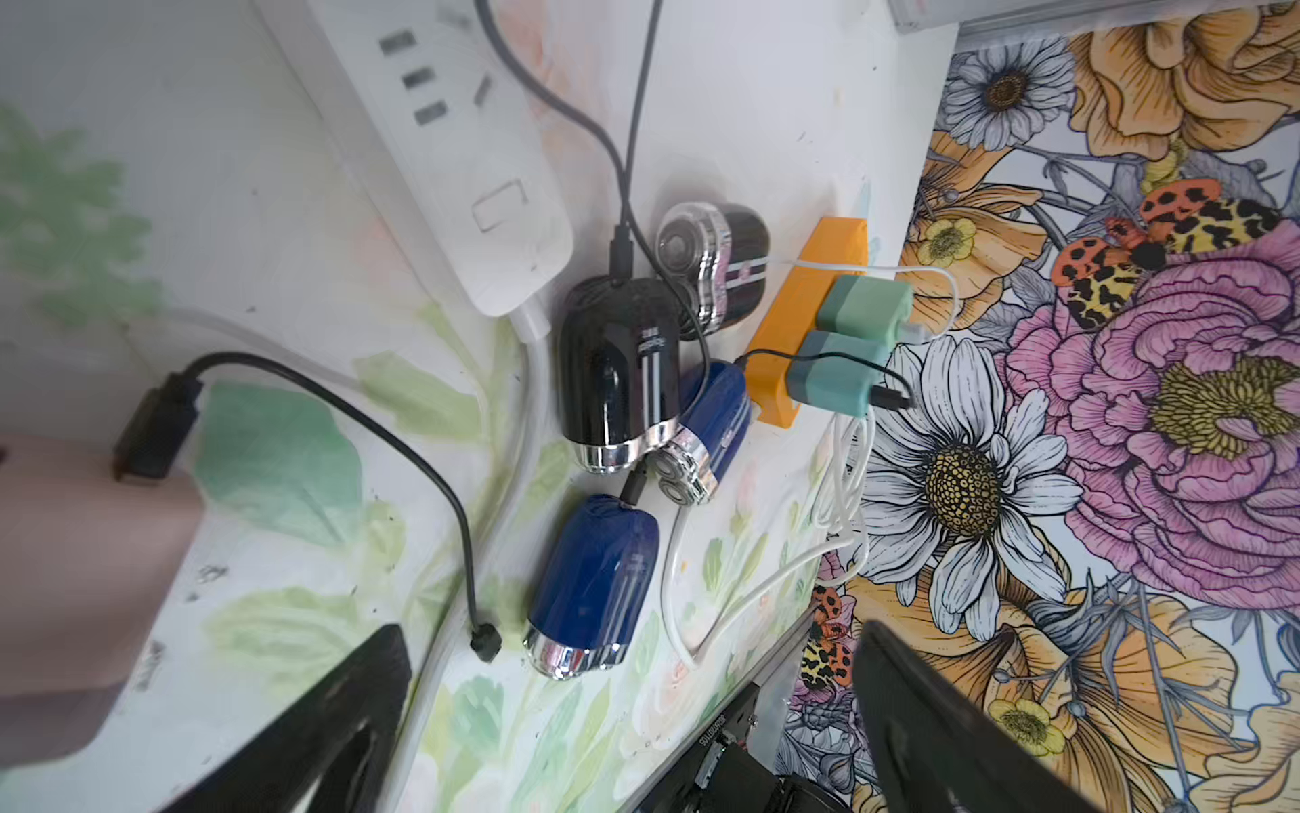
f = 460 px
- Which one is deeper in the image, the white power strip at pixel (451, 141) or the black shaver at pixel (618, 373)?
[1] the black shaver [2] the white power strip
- 1
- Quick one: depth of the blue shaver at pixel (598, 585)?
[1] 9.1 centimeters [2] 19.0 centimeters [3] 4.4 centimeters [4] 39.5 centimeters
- 2
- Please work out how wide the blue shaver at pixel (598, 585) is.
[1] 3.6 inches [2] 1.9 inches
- 2
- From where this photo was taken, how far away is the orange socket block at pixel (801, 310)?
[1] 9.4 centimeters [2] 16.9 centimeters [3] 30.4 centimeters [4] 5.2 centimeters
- 3
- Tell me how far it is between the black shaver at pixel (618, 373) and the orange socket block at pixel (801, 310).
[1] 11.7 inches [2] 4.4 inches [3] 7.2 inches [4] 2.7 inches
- 3
